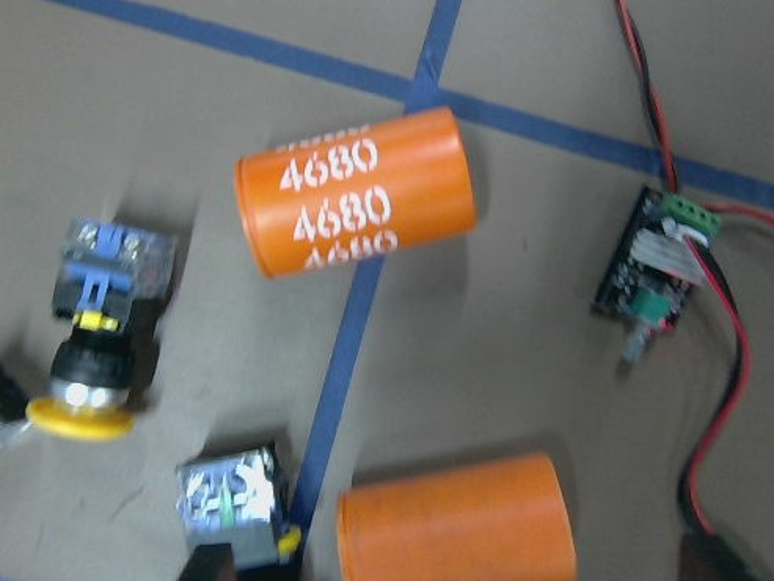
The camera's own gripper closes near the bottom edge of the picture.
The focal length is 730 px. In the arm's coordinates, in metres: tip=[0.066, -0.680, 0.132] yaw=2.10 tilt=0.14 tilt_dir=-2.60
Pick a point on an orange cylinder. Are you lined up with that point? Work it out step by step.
Orange cylinder: pixel (335, 198)
Spot straight below the gripper: (428, 447)
Error right in the picture ~ -0.031 m
Error up in the picture ~ 0.093 m
Picture right, in the arm's axes = (cos(yaw), sin(yaw)) = (cos(2.10), sin(2.10)) = (-0.505, 0.863)
Picture up, in the arm's axes = (-sin(yaw), cos(yaw)) = (-0.863, -0.505)
Move = error right * picture right + error up * picture up = -0.031 * (-0.505, 0.863) + 0.093 * (-0.863, -0.505) = (-0.065, -0.074) m
New position = tip + move = (0.066, -0.680) + (-0.065, -0.074) = (0.001, -0.754) m
Distance to move = sqrt((-0.065)**2 + (-0.074)**2) = 0.098 m
Lined up (within 0.02 m)? 0.098 >= 0.02, so no
